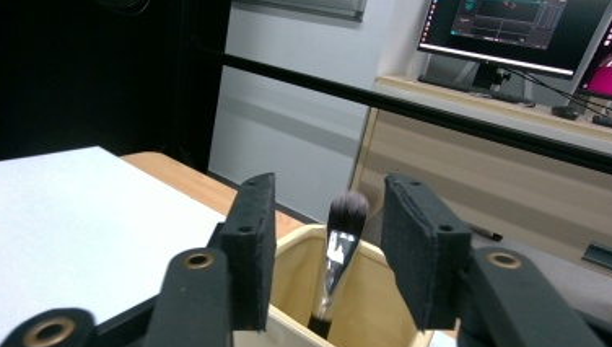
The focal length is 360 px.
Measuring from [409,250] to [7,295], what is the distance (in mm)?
296

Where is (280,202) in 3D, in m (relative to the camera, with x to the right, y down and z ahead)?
(-0.119, 0.138, 1.656)

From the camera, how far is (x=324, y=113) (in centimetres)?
143.5

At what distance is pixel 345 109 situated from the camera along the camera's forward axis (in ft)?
4.54

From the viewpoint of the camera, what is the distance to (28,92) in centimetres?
99.5

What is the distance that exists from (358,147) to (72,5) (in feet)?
3.41

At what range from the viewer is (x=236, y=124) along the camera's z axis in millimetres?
1693

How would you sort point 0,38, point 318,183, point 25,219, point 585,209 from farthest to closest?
point 318,183 → point 585,209 → point 0,38 → point 25,219

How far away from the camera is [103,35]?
1119 mm

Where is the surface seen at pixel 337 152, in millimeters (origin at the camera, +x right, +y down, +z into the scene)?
(128, -85, 1444)

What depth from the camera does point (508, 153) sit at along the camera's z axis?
1.15 m

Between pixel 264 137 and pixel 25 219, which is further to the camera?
pixel 264 137

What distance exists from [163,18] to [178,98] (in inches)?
11.19

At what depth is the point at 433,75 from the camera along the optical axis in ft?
6.19

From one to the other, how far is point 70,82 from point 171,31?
1.275 feet

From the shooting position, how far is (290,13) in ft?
4.54

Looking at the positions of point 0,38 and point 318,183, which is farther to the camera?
point 318,183
